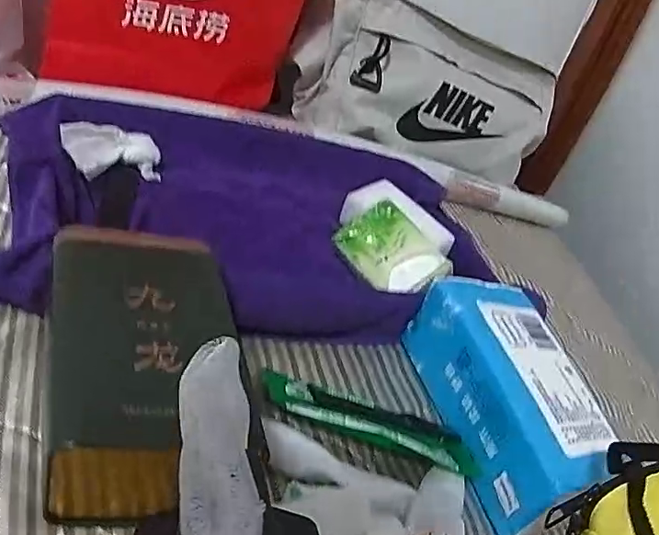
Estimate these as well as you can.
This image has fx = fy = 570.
(1) Verify: the green packet at (366, 417) has smaller depth from the camera than the grey Nike bag at (423, 105). Reply YES or NO.
Solution: YES
(2) Is distance camera to the blue tissue pack at (505, 402) smaller than 0.2 m? Reply YES or NO.
Solution: NO
(3) Let me check the distance from the purple towel at (257, 226) to the dark green box at (126, 363).
Solution: About 0.226 m
(4) How far into the scene is the dark green box at (126, 363), counting from the camera?
Solution: About 0.192 m
(5) Estimate depth: the purple towel at (257, 226).
Solution: About 0.407 m
(6) The surface at (567, 461) is further than the surface at (62, 449) by how much?
Solution: About 0.106 m
